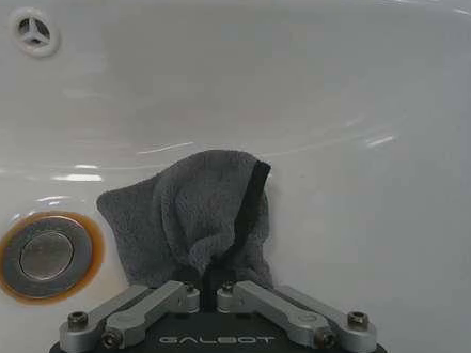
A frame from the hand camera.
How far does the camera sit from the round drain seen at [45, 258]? 259 millimeters.
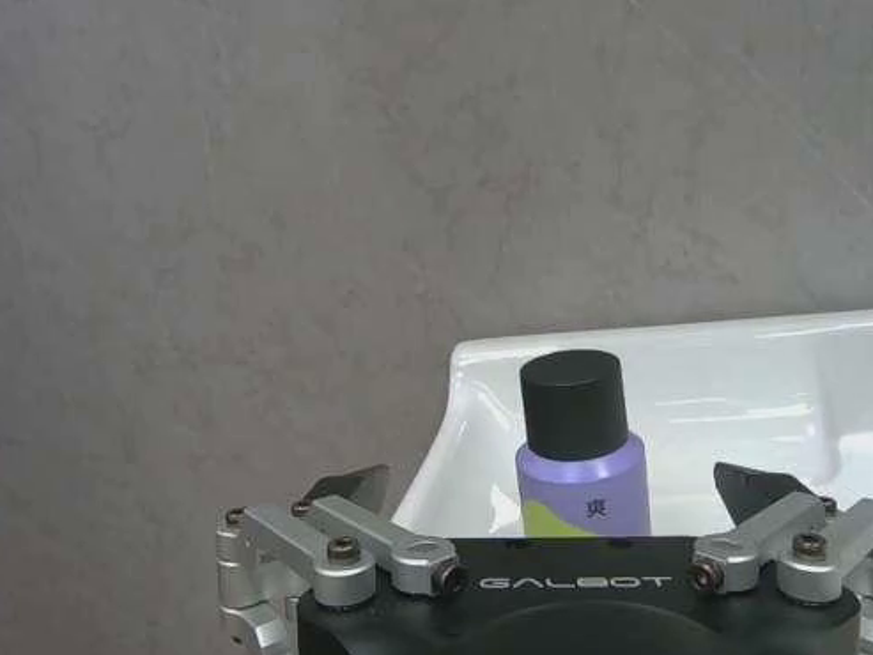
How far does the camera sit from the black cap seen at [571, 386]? 216 millimeters.
